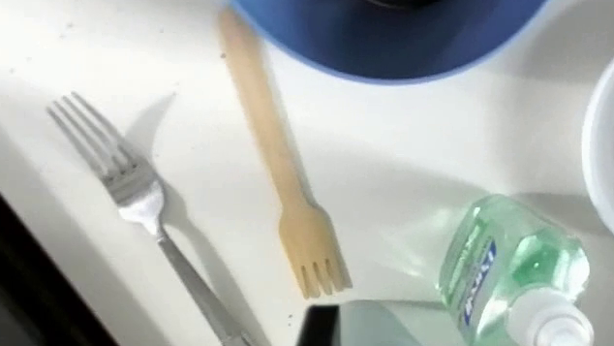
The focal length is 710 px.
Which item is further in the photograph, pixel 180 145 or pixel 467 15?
pixel 180 145

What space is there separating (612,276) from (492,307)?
13.8 centimetres

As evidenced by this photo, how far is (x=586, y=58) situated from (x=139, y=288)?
10.76 inches

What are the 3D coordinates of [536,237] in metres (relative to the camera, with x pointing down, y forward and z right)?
(0.028, 0.304, 0.101)

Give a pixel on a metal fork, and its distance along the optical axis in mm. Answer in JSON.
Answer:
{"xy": [138, 199], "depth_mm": 388}

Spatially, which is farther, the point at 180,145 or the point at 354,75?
the point at 180,145

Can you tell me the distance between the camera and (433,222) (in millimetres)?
391

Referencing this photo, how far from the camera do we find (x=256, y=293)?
39.8cm

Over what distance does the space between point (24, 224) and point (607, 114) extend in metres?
0.312

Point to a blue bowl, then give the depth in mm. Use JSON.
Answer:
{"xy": [396, 40], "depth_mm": 350}

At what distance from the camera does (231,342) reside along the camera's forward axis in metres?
0.397

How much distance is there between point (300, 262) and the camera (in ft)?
1.286

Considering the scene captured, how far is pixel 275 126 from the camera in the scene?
1.260 ft

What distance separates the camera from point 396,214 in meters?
0.391

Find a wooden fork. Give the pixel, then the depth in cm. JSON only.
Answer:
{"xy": [280, 156], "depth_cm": 38.6}

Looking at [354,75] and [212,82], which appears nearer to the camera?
[354,75]

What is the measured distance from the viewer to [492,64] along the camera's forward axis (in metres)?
0.379

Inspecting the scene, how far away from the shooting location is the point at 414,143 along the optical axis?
0.385 meters

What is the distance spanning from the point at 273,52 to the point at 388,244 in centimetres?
11.9

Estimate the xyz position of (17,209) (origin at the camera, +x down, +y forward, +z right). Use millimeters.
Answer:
(20, 393, -148)
